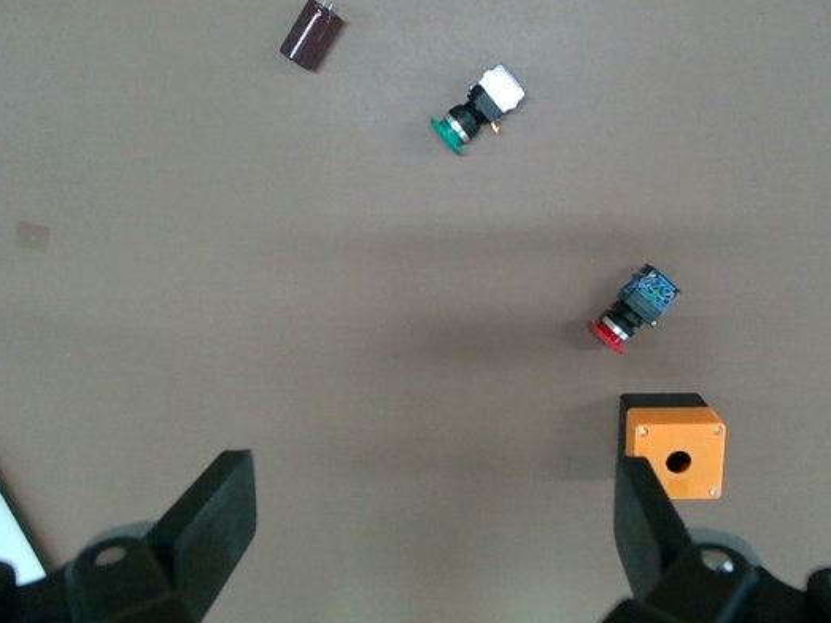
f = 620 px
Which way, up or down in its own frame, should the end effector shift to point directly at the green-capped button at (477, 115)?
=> Move the gripper up.
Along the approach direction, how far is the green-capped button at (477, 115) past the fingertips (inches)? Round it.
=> Approximately 14 inches.
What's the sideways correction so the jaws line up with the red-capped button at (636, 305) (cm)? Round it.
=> 15 centimetres right, more or less.
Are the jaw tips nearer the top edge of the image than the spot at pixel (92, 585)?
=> Yes.
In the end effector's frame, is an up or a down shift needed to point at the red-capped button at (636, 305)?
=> Go down.
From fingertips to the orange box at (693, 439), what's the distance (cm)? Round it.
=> approx 42 centimetres
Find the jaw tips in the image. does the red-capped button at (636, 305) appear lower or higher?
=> The red-capped button at (636, 305) is higher in the image.
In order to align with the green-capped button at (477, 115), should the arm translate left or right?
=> That's right.
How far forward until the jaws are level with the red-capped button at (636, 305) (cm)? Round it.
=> 37 centimetres ahead.
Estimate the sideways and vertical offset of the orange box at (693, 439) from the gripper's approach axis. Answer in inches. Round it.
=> Go 8 inches right and 6 inches down.
